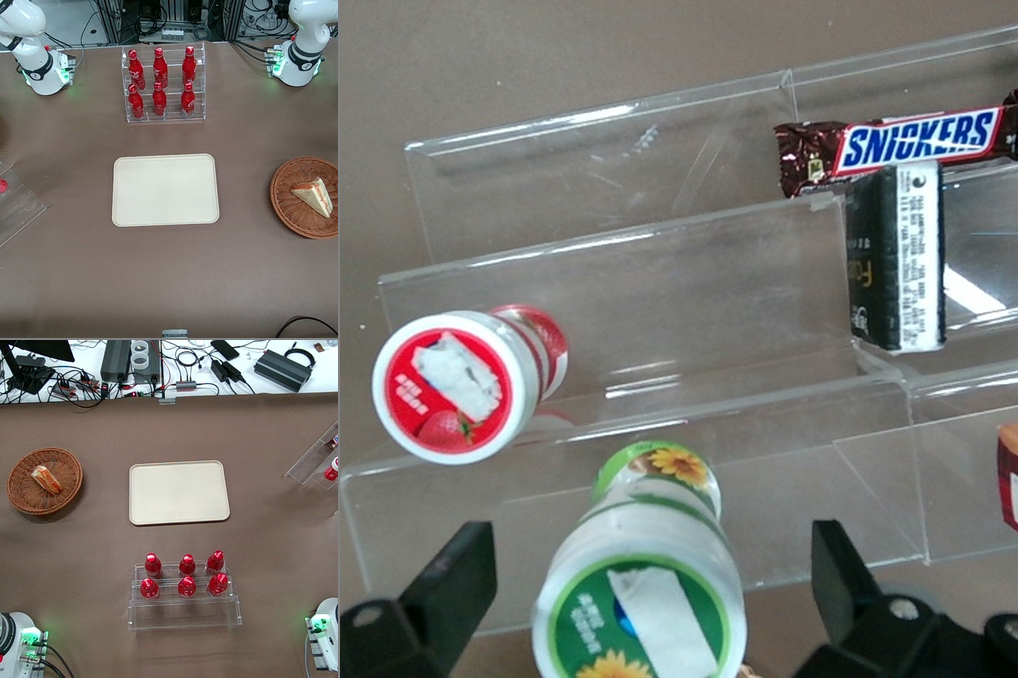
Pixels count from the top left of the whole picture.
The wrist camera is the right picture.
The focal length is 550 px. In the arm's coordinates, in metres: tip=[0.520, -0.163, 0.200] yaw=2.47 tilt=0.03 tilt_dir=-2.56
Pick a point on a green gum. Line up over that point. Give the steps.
Green gum: at (641, 588)
Where the gripper would land: (655, 527)
Error right in the image: about -0.001 m
Error up in the image: about -0.005 m
Image right, in the arm's axes = (cos(yaw), sin(yaw)) = (cos(2.47), sin(2.47)) = (-0.783, 0.622)
Image up, in the arm's axes = (-sin(yaw), cos(yaw)) = (-0.622, -0.783)
Move = error right * image right + error up * image up = -0.001 * (-0.783, 0.622) + (-0.005) * (-0.622, -0.783) = (0.004, 0.003) m
Target = tip + move = (0.520, -0.163) + (0.004, 0.003) = (0.524, -0.160) m
Distance to move = sqrt(0.004^2 + 0.003^2) = 0.005 m
Lined up to begin with (within 0.02 m)? 0.005 < 0.02, so yes
